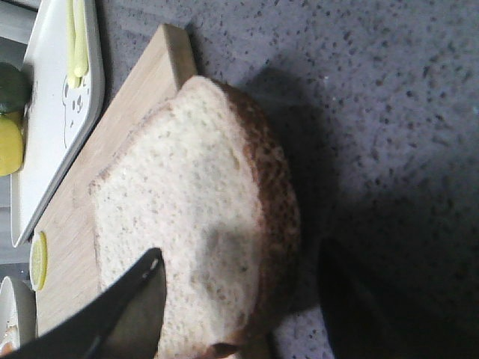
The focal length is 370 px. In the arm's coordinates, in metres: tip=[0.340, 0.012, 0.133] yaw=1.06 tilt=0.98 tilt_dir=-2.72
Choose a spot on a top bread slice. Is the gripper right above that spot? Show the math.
Top bread slice: at (195, 186)
Going straight down, the gripper lands at: (246, 271)
Offset right in the image ~ -0.024 m
Offset up in the image ~ 0.029 m
Image right, in the arm's axes = (cos(yaw), sin(yaw)) = (cos(1.06), sin(1.06)) = (0.489, 0.872)
Image up, in the arm's axes = (-sin(yaw), cos(yaw)) = (-0.872, 0.489)
Move = offset right * image right + offset up * image up = -0.024 * (0.489, 0.872) + 0.029 * (-0.872, 0.489) = (-0.037, -0.007) m
Target = tip + move = (0.340, 0.012) + (-0.037, -0.007) = (0.303, 0.005) m
Length of the move = sqrt((-0.037)**2 + (-0.007)**2) = 0.038 m
Lined up (within 0.02 m)? 0.038 >= 0.02, so no
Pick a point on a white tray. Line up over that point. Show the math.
White tray: at (62, 114)
Going straight down, the gripper lands at: (246, 271)
Offset right in the image ~ -0.339 m
Offset up in the image ~ 0.144 m
Image right, in the arm's axes = (cos(yaw), sin(yaw)) = (cos(1.06), sin(1.06)) = (0.489, 0.872)
Image up, in the arm's axes = (-sin(yaw), cos(yaw)) = (-0.872, 0.489)
Move = offset right * image right + offset up * image up = -0.339 * (0.489, 0.872) + 0.144 * (-0.872, 0.489) = (-0.291, -0.225) m
Target = tip + move = (0.340, 0.012) + (-0.291, -0.225) = (0.049, -0.213) m
Length of the move = sqrt((-0.291)**2 + (-0.225)**2) = 0.368 m
Lined up to begin with (within 0.02 m)? 0.368 >= 0.02, so no
